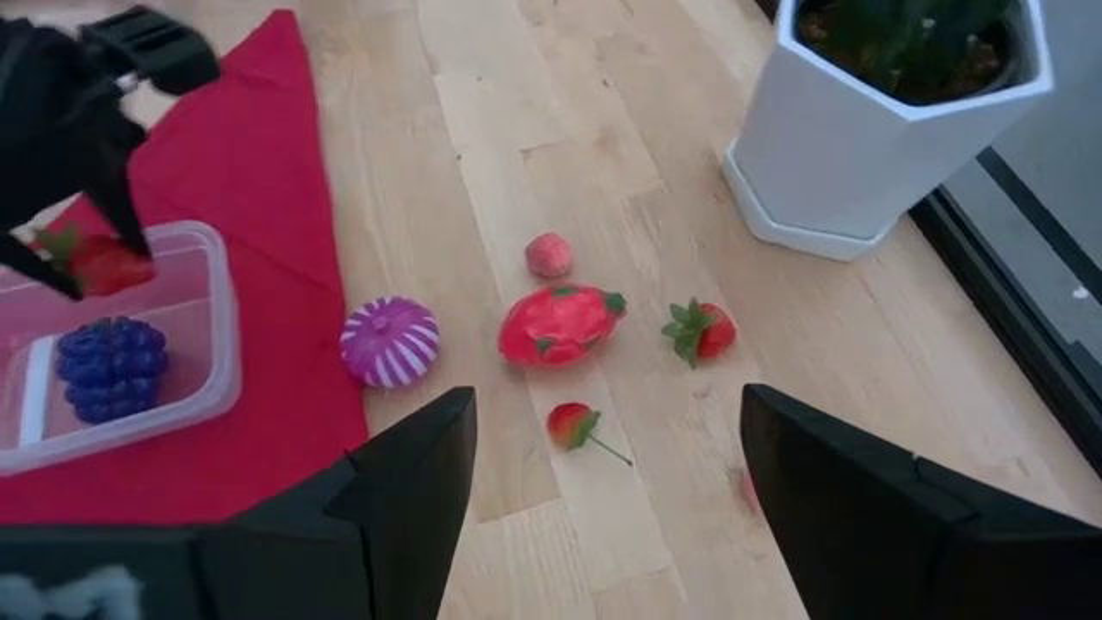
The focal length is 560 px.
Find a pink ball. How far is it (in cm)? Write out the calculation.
Pixel: (550, 255)
Endpoints: (525, 261), (573, 253)
Size in pixels = sqrt((573 - 525)**2 + (261 - 253)**2) = 49 px
Physical size ~ 3.1 cm
Distance from the camera = focal length * physical size / size in pixels = 560 * 3.1 / 49 = 35.4 cm
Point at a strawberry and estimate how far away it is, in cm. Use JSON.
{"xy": [699, 328], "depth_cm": 32.9}
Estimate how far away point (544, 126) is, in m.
0.434
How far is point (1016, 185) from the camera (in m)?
1.486
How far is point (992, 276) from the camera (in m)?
0.357
